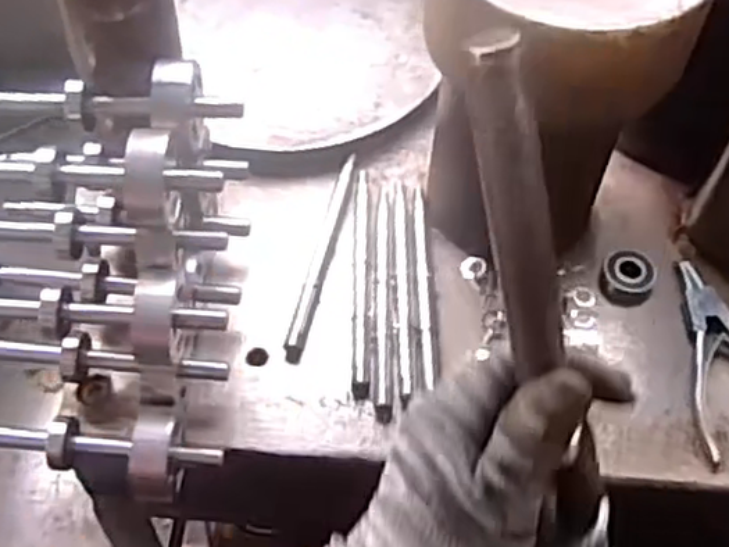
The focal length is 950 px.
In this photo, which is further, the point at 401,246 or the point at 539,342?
the point at 401,246

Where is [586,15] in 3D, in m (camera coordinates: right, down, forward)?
(0.106, -0.123, 0.459)

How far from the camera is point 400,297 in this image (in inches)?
23.99

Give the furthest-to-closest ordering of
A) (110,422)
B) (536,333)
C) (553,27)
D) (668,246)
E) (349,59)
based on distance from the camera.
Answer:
(349,59) → (668,246) → (110,422) → (553,27) → (536,333)

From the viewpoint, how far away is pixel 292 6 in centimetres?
75.5

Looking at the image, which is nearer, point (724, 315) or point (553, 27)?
point (553, 27)

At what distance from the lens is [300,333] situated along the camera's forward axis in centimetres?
60.0

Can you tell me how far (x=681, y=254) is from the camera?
0.65 metres

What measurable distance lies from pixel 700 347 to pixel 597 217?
0.12 meters

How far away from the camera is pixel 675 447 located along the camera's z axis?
56.9cm

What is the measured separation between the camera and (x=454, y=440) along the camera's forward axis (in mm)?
371

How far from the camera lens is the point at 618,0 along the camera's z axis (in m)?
0.47

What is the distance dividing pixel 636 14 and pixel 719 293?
246 mm

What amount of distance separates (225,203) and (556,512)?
336 mm

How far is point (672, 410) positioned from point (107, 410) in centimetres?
34.7

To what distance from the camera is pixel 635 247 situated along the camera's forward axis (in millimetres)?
649

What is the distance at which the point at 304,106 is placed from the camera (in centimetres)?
69.0

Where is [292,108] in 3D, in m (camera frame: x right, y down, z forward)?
(-0.052, -0.119, 0.687)

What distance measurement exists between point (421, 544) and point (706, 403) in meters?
0.28

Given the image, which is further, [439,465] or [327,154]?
[327,154]

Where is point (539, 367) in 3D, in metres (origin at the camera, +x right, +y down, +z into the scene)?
(0.067, 0.036, 0.366)

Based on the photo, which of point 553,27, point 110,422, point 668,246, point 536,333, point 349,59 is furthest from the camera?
point 349,59

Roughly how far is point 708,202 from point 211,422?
351mm
